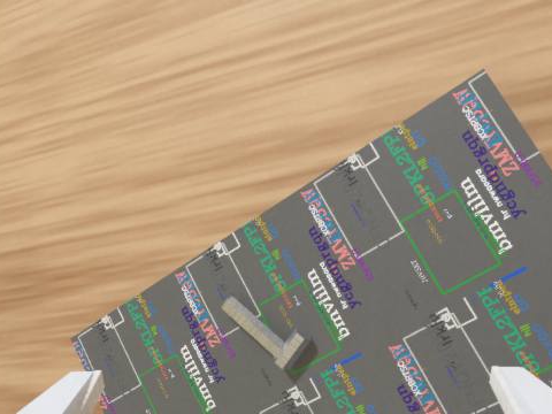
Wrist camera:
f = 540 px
| the surface at (363,68) depth from viewpoint (cm) | 21 |
| farther from camera (the surface at (168,350) vs the book at (396,290)) | surface at (168,350) |
| estimated depth of the hex key at (267,336) (cm) | 20 |
| farther one between the surface at (244,163) and the surface at (437,307) | surface at (244,163) |
